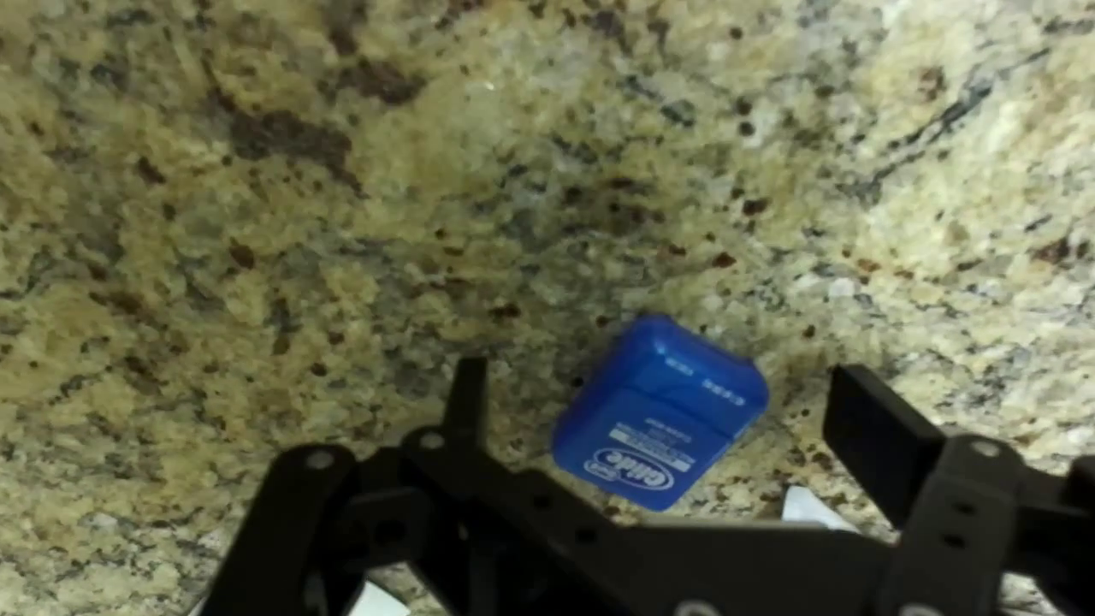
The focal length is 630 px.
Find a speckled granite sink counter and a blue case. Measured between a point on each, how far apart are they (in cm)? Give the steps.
Speckled granite sink counter: pixel (300, 257), depth ≈ 15.9 cm
Blue case: pixel (658, 419), depth ≈ 16.0 cm
Gap across the image ≈ 10.0 cm
Depth gap = 16.0 - 15.9 = 0.1 cm
Total distance = sqrt(gap across the image^2 + depth gap^2) = sqrt(10.0^2 + 0.1^2) = 10.0 cm
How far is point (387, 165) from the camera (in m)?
0.147
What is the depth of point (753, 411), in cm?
15.6
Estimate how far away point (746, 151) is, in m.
0.144
